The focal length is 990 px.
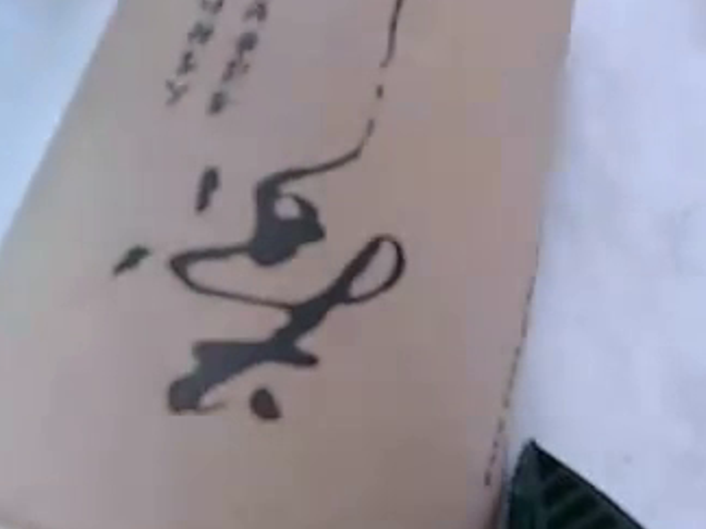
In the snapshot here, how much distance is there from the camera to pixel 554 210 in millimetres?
145

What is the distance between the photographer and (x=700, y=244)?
136 millimetres

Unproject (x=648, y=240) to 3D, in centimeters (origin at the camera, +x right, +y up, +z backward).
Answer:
(4.2, 0.3, -13.9)

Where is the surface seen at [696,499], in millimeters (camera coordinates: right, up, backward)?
(49, -34, -140)

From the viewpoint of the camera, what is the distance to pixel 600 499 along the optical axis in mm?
156

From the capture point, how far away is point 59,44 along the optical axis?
0.188 metres

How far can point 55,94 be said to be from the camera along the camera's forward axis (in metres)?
0.191

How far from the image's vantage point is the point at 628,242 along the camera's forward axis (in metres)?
0.140

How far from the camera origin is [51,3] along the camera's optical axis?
0.617 feet

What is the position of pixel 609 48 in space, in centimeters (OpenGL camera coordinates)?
(3.6, 3.0, -13.9)

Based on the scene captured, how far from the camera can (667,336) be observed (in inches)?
5.48

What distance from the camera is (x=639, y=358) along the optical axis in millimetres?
141
